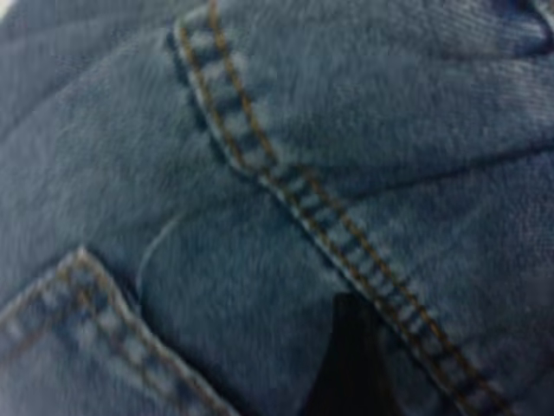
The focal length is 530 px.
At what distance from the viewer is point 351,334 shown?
0.348 ft

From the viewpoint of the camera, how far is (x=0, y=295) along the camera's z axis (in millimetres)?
138

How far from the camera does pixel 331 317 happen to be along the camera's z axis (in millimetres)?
121

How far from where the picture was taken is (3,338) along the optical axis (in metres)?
0.136

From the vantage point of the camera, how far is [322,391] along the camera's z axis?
86 millimetres

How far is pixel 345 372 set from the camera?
0.092m
